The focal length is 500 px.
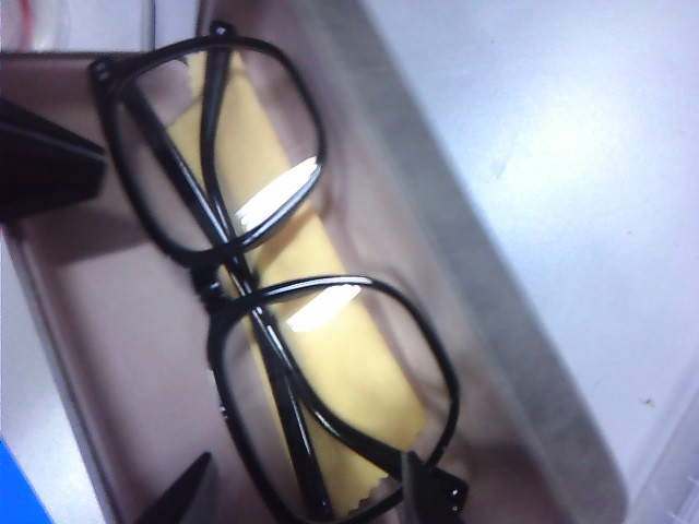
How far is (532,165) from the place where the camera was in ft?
0.463

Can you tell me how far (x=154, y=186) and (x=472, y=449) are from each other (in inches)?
4.61

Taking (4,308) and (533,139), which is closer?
(533,139)

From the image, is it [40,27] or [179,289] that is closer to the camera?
[179,289]

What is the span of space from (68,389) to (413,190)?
0.439 ft

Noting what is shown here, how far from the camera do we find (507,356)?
0.140m

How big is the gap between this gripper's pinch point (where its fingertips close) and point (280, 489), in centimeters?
4.7

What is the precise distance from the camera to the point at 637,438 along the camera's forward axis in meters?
0.131

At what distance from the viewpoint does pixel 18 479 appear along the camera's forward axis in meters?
0.176

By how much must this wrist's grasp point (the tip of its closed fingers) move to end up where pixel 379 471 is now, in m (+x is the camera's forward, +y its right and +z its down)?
(0.036, 0.015, 0.018)

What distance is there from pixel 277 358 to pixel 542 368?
7.3 cm

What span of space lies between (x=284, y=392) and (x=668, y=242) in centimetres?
11.0

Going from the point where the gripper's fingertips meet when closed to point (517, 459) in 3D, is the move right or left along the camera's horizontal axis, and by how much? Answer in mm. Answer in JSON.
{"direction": "right", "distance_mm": 53}

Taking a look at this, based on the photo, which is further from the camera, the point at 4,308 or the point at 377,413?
the point at 4,308

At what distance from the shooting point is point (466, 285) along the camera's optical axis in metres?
0.143

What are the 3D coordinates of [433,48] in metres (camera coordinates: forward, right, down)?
(0.150, 0.023, -0.064)

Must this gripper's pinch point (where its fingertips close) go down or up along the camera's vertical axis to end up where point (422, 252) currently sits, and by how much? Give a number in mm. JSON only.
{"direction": "up", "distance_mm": 39}

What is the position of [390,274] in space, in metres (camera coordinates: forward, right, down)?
(0.145, 0.010, 0.004)

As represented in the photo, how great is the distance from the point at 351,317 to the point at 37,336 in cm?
11.8

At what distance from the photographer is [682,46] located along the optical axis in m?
0.135

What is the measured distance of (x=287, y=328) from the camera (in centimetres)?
13.7

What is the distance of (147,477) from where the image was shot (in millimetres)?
150

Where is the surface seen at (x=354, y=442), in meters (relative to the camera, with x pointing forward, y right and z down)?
(0.132, 0.000, 0.048)

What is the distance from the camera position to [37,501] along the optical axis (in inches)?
6.81

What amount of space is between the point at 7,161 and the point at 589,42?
146 millimetres
